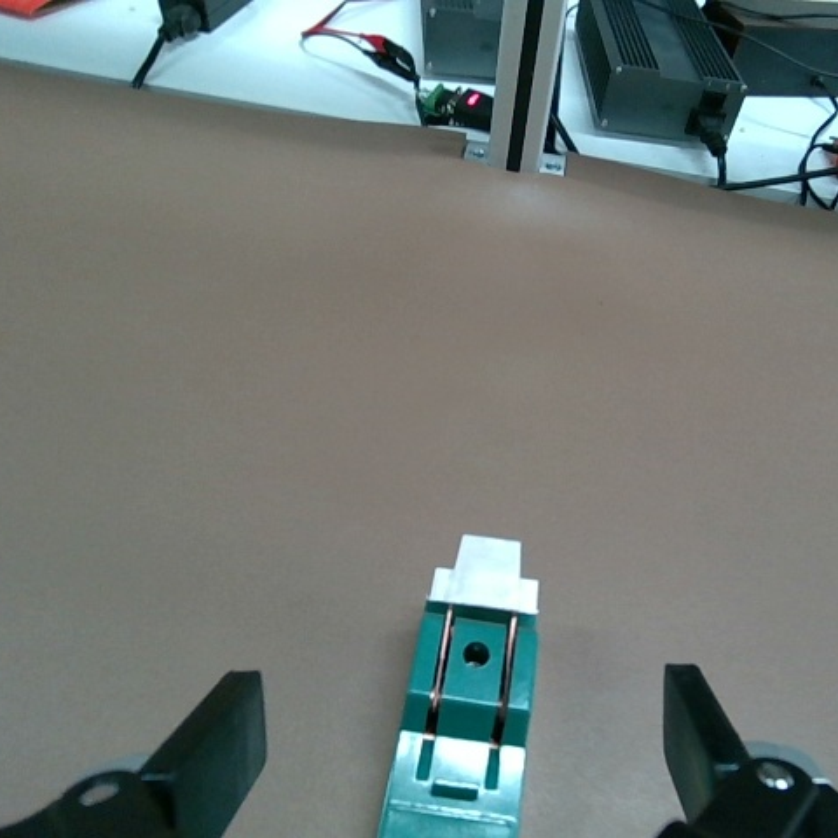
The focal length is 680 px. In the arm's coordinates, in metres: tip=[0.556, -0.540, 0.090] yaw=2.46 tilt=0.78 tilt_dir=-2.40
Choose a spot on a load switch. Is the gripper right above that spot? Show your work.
Load switch: at (467, 700)
Spot straight below the gripper: (451, 752)
Offset right in the image: about 0.003 m
Offset up in the image: about 0.012 m
Image right, in the arm's axes = (cos(yaw), sin(yaw)) = (cos(2.46), sin(2.46)) = (-0.777, 0.630)
Image up, in the arm's axes = (-sin(yaw), cos(yaw)) = (-0.630, -0.777)
Move = offset right * image right + offset up * image up = 0.003 * (-0.777, 0.630) + 0.012 * (-0.630, -0.777) = (-0.010, -0.007) m
Goal = tip + move = (0.556, -0.540) + (-0.010, -0.007) = (0.546, -0.547) m
Distance to move = sqrt((-0.010)^2 + (-0.007)^2) = 0.012 m
Lined up (within 0.02 m)? 0.012 < 0.02, so yes
